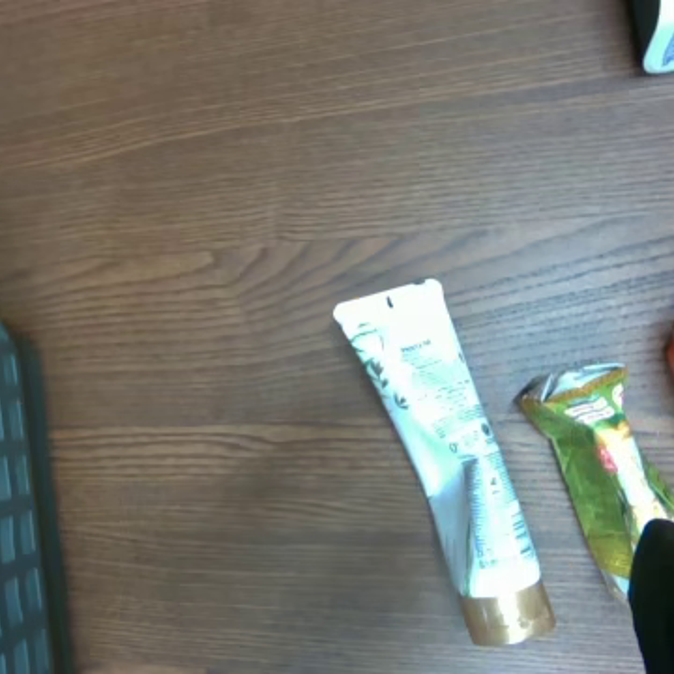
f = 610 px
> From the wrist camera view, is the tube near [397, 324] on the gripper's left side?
No.
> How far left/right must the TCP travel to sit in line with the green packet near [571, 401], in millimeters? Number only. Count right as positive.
+146
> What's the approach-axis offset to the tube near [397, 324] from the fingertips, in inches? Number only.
10.5
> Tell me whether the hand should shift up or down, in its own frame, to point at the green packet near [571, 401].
down
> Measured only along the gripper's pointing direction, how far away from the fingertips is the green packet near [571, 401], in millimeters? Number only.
209
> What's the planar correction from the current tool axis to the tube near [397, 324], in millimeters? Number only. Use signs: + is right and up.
(+59, -84)
